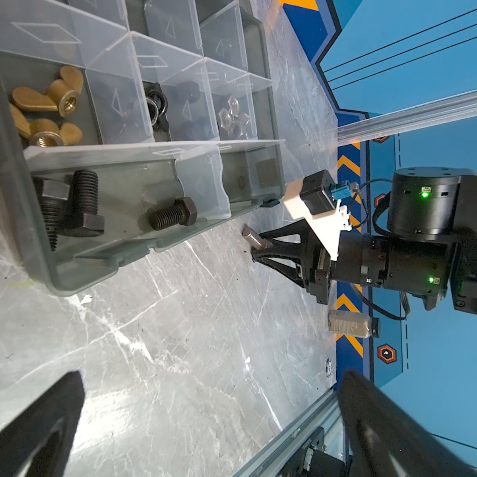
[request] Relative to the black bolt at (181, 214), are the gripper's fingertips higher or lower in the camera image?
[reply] lower
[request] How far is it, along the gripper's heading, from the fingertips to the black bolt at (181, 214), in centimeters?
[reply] around 16.0 centimeters
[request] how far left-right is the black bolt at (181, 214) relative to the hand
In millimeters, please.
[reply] 25 millimeters to the left
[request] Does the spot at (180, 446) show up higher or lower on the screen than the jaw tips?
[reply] lower
